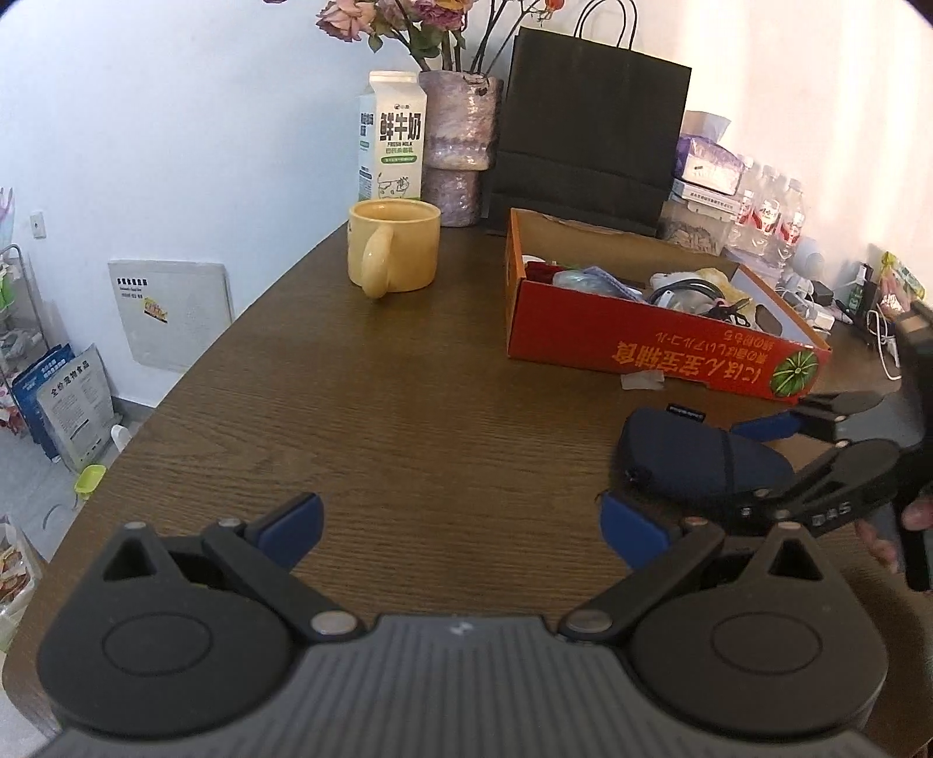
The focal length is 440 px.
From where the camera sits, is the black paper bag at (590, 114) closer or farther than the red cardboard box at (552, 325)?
farther
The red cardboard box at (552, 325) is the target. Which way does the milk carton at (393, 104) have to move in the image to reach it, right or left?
right
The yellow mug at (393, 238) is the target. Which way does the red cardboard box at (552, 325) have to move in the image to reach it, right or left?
left
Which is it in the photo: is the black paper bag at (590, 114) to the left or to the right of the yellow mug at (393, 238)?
right
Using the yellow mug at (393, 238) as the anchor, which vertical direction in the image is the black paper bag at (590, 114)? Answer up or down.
up
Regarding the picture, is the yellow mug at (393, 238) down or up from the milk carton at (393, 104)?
down
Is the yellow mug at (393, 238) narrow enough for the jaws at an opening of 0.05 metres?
Nope
